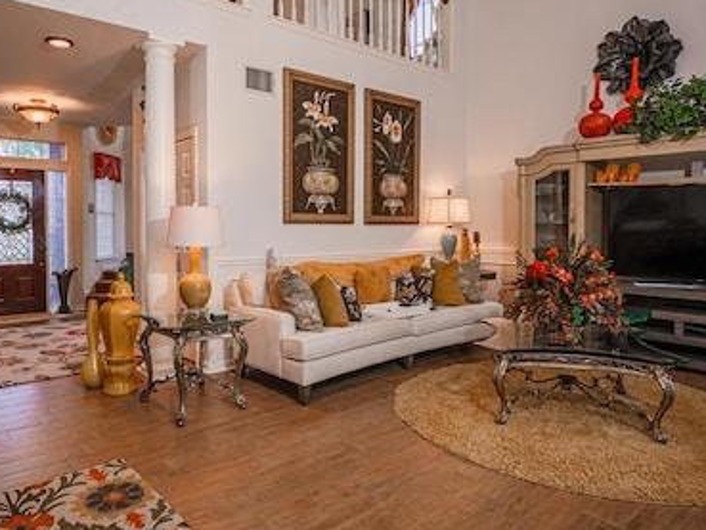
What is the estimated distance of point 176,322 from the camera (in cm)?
316

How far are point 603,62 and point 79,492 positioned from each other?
5.39 metres

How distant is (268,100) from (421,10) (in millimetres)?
2738

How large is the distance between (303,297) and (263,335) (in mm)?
395

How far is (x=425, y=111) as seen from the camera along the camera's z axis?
5.54m

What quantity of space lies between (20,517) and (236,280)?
220 centimetres

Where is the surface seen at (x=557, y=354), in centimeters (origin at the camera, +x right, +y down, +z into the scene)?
(111, 48, 290)

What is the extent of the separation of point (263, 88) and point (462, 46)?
3024 mm

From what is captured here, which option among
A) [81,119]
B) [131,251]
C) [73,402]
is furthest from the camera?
[131,251]

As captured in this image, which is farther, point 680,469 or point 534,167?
point 534,167

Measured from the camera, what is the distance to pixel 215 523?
6.59ft

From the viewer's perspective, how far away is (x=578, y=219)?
4.69m

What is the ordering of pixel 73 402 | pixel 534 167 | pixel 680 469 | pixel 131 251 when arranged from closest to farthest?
pixel 680 469
pixel 73 402
pixel 534 167
pixel 131 251

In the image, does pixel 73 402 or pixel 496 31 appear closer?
pixel 73 402

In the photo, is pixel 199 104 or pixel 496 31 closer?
pixel 199 104

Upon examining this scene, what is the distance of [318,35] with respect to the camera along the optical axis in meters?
4.39

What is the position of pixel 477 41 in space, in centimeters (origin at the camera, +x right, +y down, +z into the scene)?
(143, -264, 587)

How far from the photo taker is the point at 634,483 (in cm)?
241

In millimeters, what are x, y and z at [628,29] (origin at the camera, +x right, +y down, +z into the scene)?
(2514, -2188, 4734)

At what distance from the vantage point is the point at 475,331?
4527mm

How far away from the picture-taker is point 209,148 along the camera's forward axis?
375 cm

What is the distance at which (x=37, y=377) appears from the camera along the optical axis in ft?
12.2

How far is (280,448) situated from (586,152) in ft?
12.1
